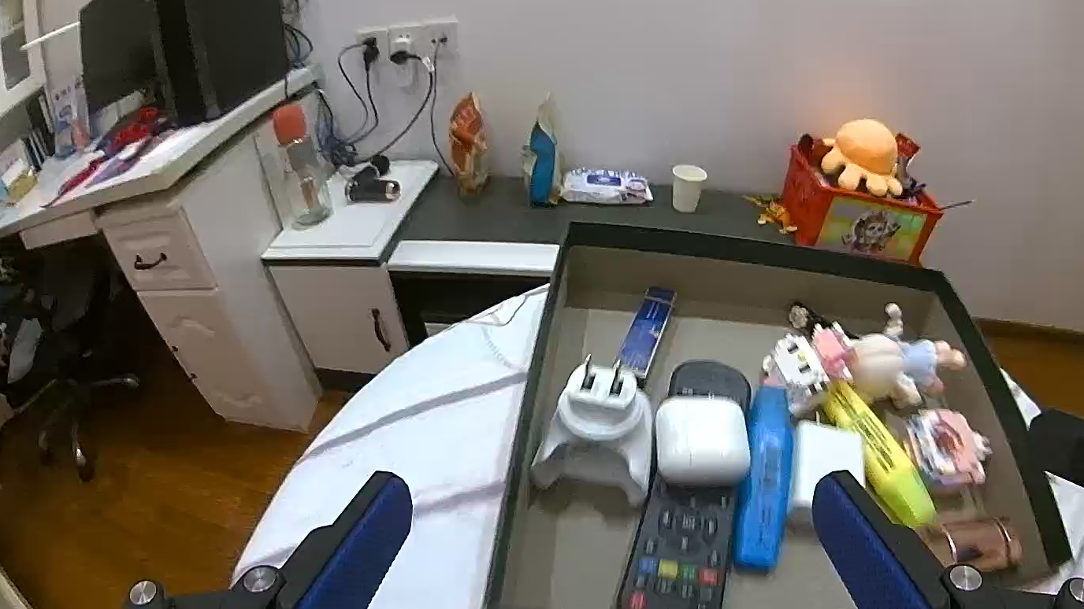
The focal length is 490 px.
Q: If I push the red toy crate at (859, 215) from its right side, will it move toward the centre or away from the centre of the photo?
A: Toward the centre
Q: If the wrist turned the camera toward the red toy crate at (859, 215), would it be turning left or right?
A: Right
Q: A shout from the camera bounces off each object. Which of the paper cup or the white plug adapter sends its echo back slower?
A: The paper cup
